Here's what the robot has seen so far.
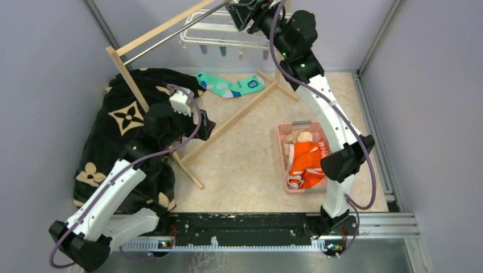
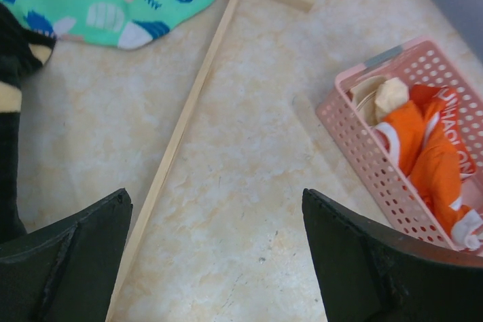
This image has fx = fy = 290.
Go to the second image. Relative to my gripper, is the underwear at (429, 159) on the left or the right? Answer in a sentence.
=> To line up with the underwear at (429, 159), the gripper must shift right.
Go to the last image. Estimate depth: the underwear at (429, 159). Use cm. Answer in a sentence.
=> The distance between the lens and the underwear at (429, 159) is 39.8cm.
